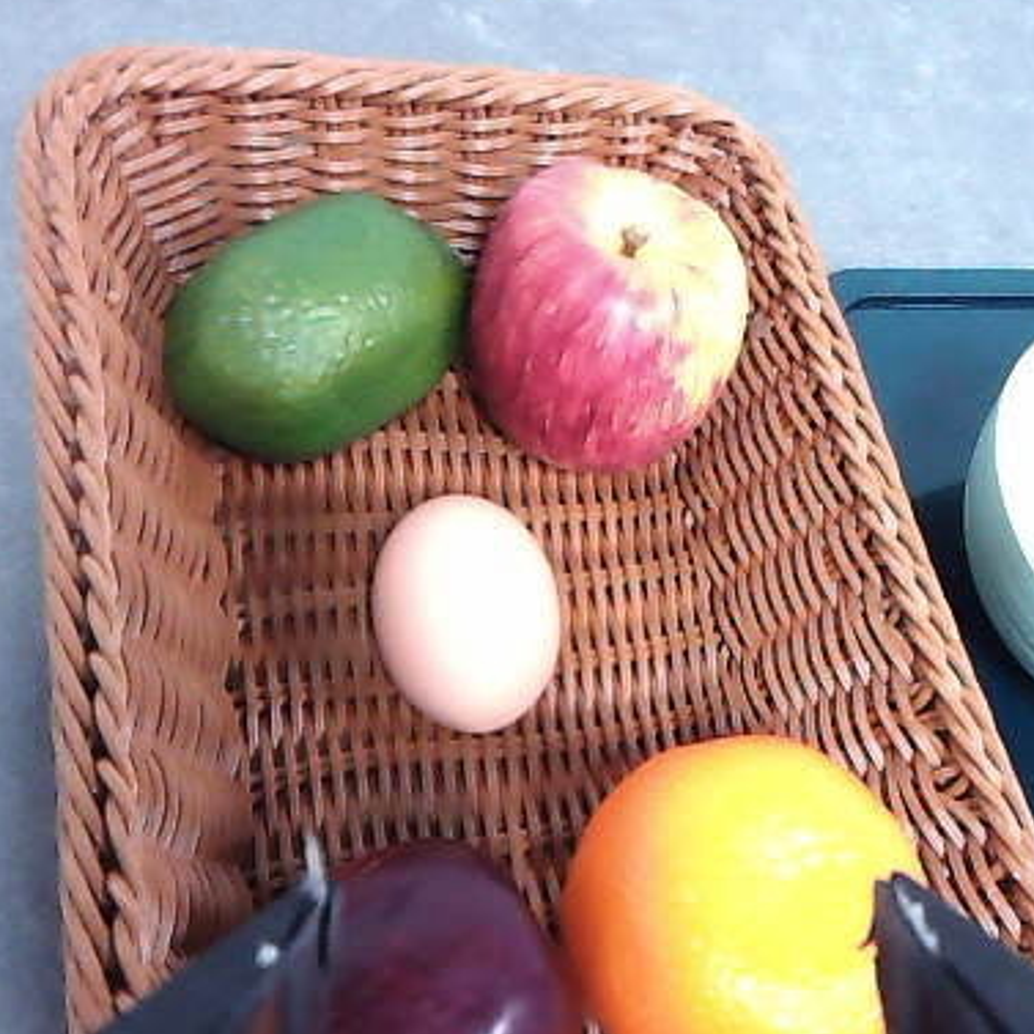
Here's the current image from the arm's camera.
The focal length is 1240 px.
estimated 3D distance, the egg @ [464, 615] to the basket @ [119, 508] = 3.0 inches
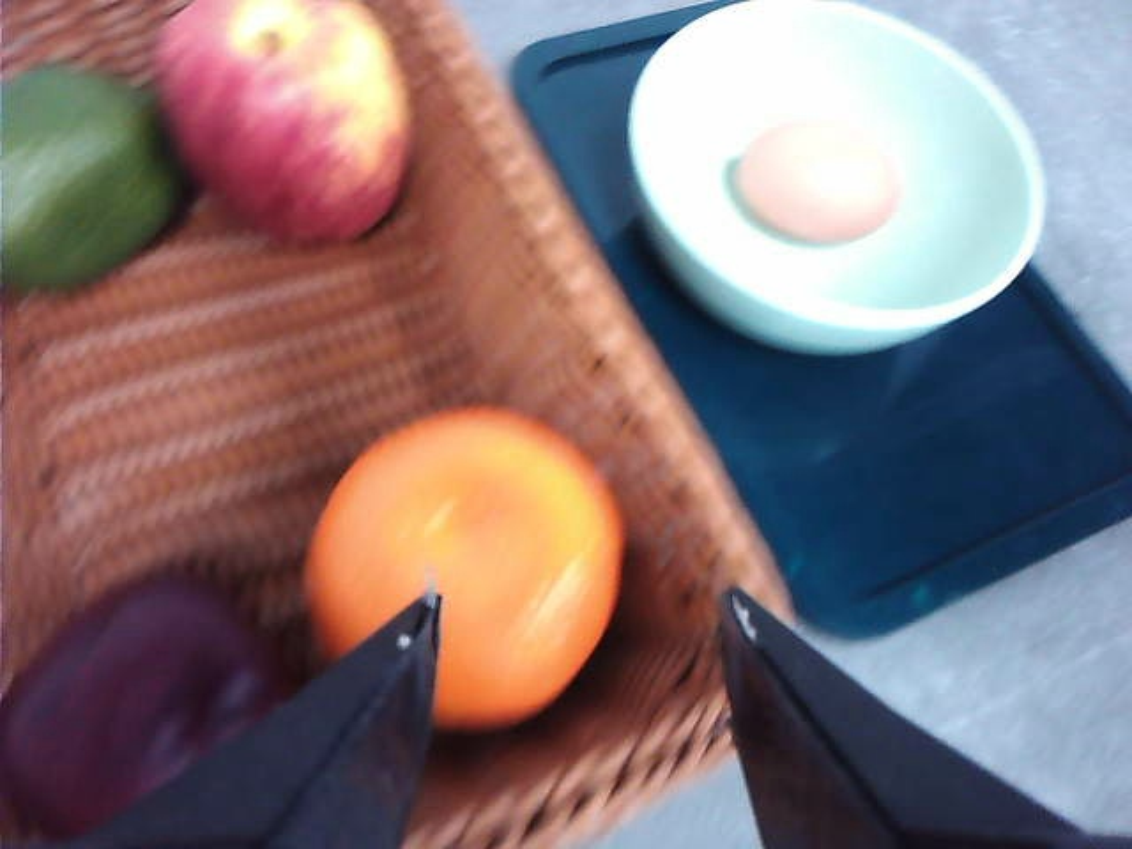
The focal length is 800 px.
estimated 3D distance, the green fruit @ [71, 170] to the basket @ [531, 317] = 5.3 inches
